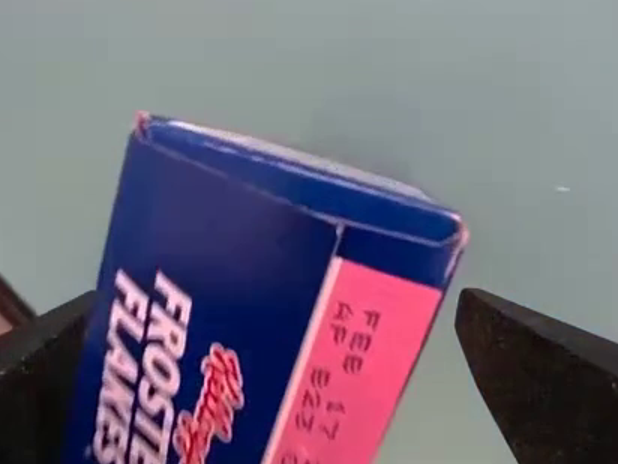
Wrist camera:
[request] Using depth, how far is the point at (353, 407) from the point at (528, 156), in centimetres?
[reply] 12.9 centimeters.
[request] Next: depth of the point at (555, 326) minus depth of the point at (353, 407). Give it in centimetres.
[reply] 2.7 centimeters.
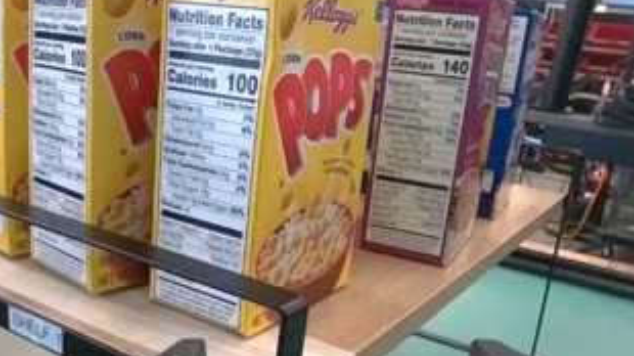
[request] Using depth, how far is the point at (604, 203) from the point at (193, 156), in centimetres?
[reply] 395.1 centimeters.
